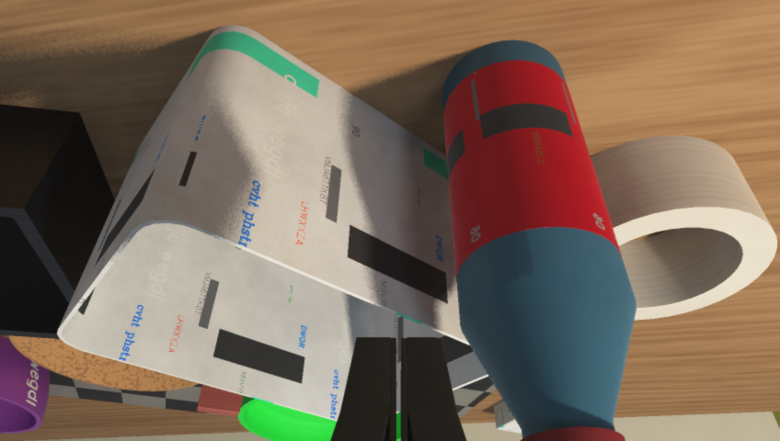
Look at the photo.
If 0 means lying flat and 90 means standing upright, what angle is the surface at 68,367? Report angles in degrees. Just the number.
32
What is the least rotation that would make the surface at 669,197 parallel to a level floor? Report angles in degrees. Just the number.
90
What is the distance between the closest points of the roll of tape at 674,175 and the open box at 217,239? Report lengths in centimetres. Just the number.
4.1
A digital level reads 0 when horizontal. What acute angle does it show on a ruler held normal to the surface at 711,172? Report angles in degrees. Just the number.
0
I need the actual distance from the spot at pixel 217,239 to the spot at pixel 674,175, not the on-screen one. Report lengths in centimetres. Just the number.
24.1
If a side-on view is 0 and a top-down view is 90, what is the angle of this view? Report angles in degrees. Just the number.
39
